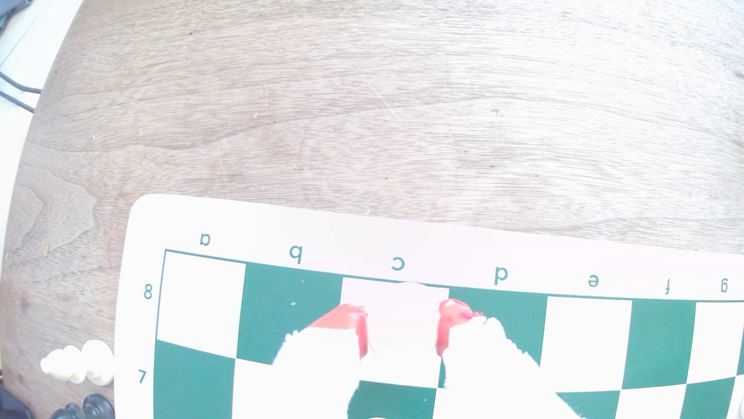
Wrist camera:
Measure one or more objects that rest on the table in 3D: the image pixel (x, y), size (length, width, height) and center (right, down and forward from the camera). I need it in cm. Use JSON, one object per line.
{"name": "white chess piece", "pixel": [95, 361], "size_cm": [1.9, 1.3, 4.2], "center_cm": [-12.1, 6.3, 14.9]}

